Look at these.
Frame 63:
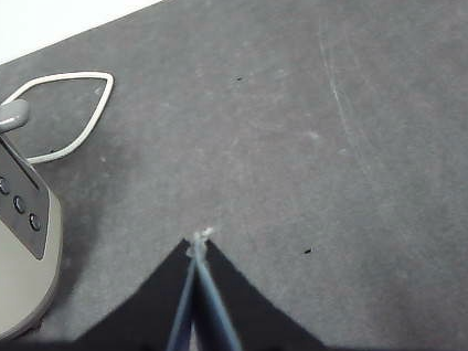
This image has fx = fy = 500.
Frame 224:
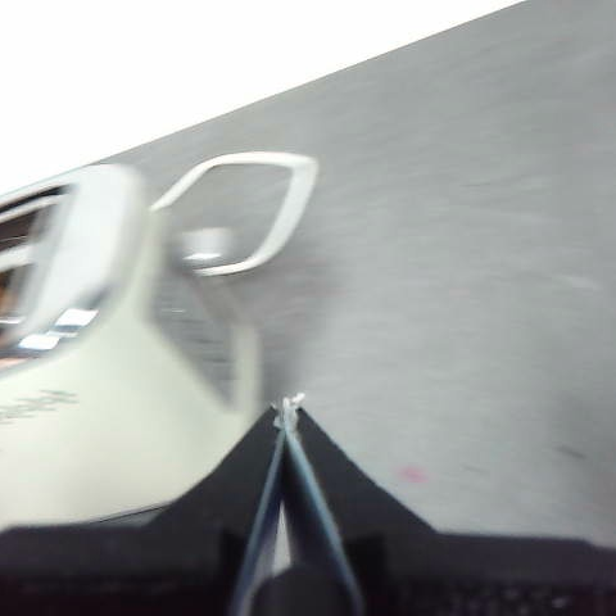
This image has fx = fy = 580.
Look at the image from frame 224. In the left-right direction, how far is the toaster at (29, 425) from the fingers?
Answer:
13.5 centimetres to the left
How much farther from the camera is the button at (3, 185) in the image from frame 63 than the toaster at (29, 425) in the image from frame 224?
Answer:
5.5 centimetres
